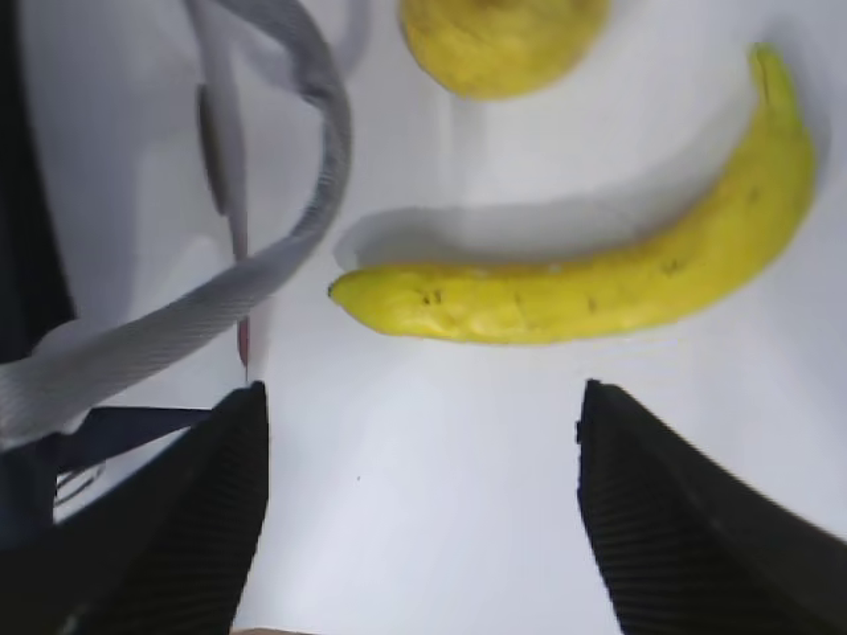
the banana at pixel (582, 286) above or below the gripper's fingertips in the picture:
Above.
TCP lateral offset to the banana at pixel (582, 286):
0.07 m right.
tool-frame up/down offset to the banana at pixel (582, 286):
0.04 m down.
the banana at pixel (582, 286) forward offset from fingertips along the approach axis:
0.15 m.
